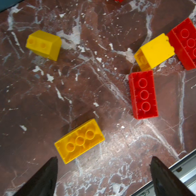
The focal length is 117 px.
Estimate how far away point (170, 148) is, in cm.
19.3
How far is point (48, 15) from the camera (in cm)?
18.3
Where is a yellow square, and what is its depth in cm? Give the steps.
Pixel: (154, 51)
Endpoints: (147, 42), (160, 63)
Apparent size = sqrt((160 - 147)^2 + (63 - 42)^2) = 25 px
Real size: about 3.2 cm
Distance = focal length * real size / apparent size = 117 * 3.2 / 25 = 15.0 cm
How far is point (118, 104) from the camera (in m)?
0.189
